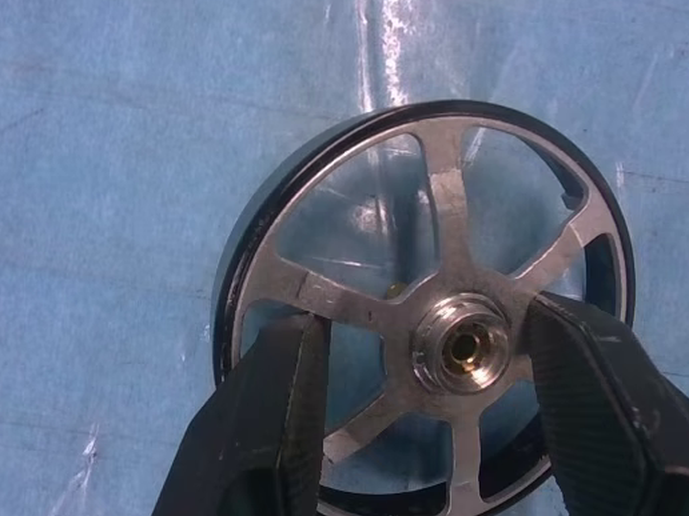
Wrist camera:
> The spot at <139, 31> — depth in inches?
4.7 inches
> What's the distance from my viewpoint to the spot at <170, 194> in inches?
4.7 inches
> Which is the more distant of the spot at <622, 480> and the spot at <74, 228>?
The spot at <74, 228>
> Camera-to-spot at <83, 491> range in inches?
4.7 inches
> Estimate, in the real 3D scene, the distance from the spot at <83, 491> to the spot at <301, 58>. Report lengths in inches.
4.4 inches
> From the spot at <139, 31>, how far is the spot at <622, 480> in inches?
5.0 inches
